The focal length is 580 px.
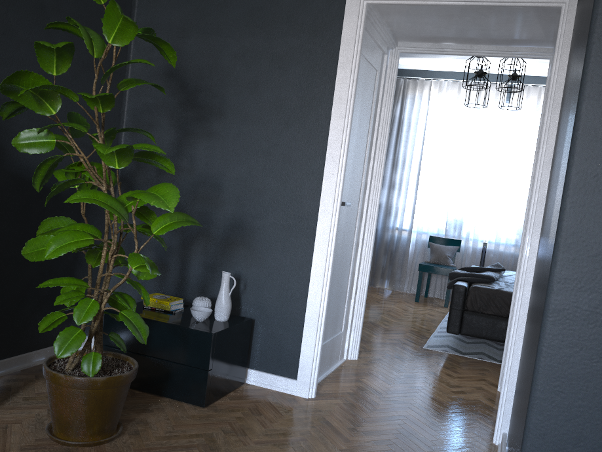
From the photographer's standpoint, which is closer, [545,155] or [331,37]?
[545,155]

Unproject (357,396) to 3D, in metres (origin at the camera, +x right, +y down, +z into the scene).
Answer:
(0.33, 0.99, 3.35)

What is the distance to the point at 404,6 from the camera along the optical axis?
3247 mm

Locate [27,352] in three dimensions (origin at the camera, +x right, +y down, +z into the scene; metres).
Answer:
(-1.49, 0.69, 3.18)

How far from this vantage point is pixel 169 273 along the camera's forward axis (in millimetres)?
3560

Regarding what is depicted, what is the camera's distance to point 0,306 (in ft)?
9.73

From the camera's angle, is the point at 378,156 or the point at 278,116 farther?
the point at 378,156

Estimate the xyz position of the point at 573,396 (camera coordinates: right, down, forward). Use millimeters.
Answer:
(831, 521, 1743)

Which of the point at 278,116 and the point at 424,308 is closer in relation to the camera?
the point at 278,116

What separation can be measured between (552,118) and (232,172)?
174 cm

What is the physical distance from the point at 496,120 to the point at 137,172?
16.6 feet

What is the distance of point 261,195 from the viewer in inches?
132

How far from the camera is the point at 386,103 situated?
13.1ft

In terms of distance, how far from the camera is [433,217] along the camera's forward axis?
745cm

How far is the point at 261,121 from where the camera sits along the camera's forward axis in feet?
11.0

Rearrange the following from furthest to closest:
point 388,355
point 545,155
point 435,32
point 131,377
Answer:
point 388,355 > point 435,32 > point 545,155 > point 131,377

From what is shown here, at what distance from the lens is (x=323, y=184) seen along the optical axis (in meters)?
3.17

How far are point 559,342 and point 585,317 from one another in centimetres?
11

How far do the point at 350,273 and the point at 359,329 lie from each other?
470mm

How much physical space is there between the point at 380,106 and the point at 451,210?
3.73m

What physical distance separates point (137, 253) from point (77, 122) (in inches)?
36.0

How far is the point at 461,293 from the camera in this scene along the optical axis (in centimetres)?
463

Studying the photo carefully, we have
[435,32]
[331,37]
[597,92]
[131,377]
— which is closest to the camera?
[597,92]
